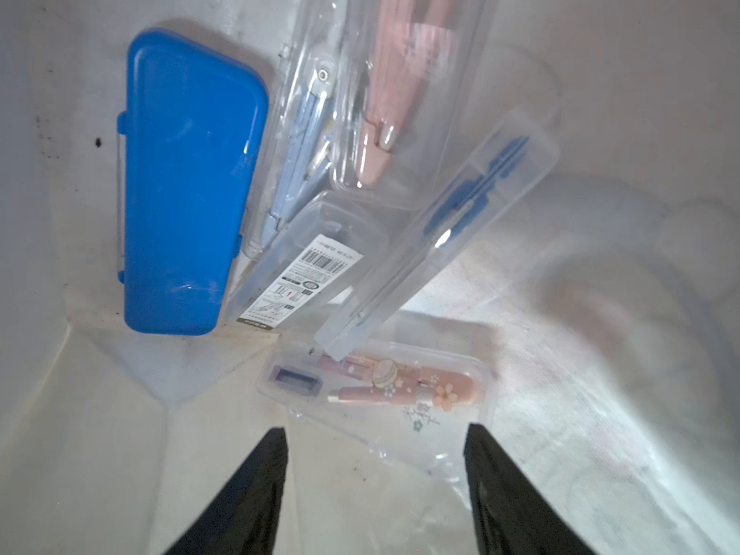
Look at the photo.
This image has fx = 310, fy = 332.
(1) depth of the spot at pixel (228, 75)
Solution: 0.118 meters
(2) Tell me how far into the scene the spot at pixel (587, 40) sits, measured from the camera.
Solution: 0.106 meters
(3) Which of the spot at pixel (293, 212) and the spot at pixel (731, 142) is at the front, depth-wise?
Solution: The spot at pixel (731, 142)
